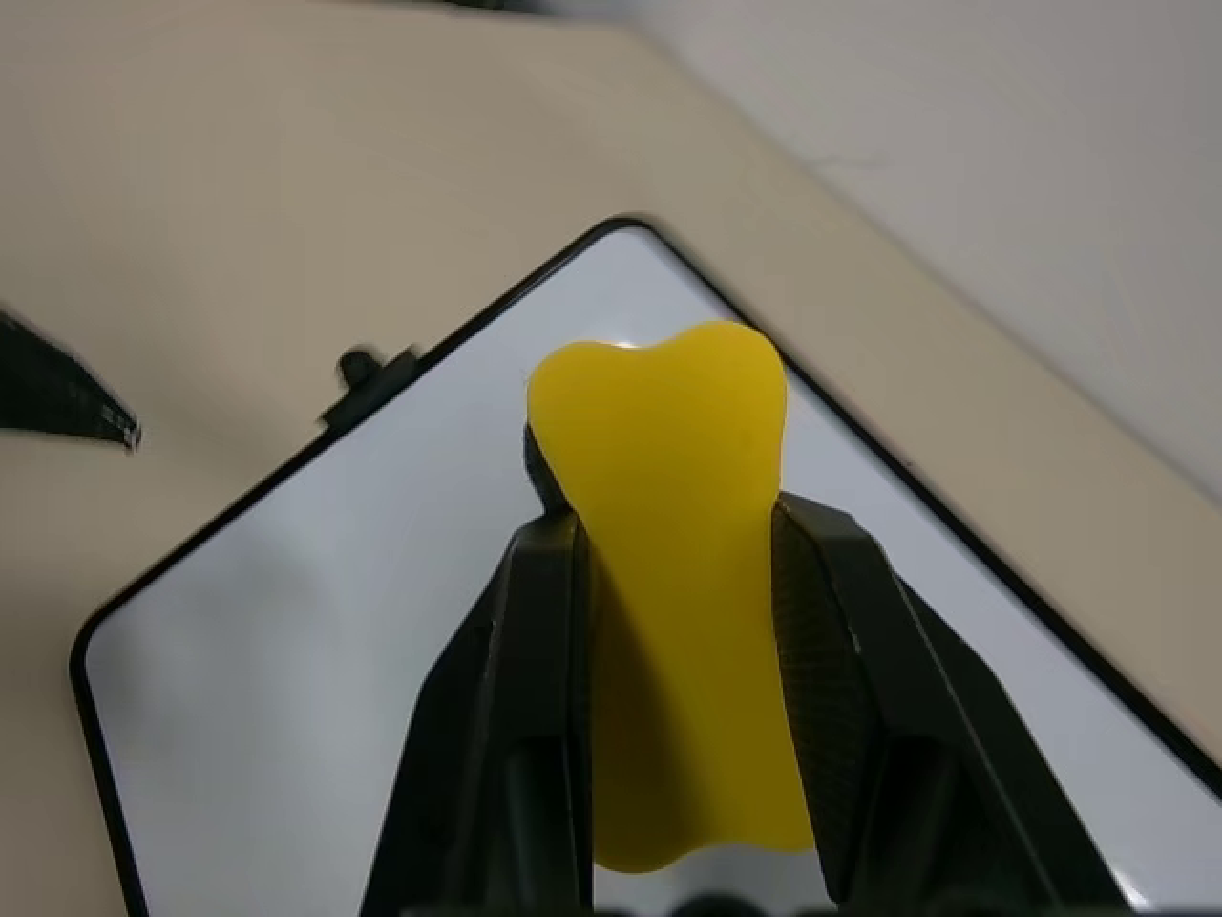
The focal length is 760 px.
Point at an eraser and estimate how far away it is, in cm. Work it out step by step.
Position in the image: (669, 554)
Endpoints: (650, 346), (715, 844)
Span in pixels = sqrt((715 - 650)^2 + (844 - 346)^2) = 502 px
Real span ≈ 6.3 cm
Depth = focal length * real span / span in pixels = 760 * 6.3 / 502 = 9.5 cm
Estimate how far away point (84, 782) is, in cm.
19.4
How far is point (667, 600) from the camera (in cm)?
9.5
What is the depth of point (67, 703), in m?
0.205
